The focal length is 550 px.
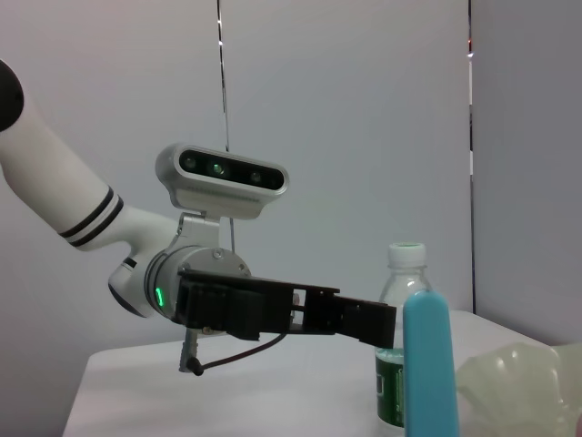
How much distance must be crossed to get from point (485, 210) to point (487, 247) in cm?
5.8

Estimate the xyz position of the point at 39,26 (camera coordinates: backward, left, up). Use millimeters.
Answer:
(-749, 347, 260)

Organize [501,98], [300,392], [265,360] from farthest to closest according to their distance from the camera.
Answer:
[501,98], [265,360], [300,392]

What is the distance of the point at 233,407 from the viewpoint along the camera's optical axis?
1.903 feet

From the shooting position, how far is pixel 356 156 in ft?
2.858

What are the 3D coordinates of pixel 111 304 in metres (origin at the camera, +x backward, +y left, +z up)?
(-0.811, 0.272, -0.124)

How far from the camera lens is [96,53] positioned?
2.525 ft

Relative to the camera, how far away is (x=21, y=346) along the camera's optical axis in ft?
2.586

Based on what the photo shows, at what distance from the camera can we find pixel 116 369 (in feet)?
2.351

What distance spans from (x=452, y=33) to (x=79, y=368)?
2.516 feet

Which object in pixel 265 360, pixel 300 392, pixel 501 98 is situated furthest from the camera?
pixel 501 98

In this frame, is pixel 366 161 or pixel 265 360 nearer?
pixel 265 360

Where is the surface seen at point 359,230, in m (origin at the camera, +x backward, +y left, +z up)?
(-0.885, -0.100, -0.017)

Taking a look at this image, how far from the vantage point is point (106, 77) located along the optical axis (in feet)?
2.546

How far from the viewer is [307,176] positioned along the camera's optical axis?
2.817ft

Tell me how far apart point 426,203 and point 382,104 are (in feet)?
0.580

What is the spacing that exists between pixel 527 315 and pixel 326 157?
14.77 inches

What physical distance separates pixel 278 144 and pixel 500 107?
0.335 m

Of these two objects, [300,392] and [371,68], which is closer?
[300,392]

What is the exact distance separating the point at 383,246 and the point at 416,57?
30.4cm

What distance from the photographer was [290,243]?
0.866 metres

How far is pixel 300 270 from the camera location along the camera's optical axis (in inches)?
34.41

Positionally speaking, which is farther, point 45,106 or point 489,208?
point 489,208
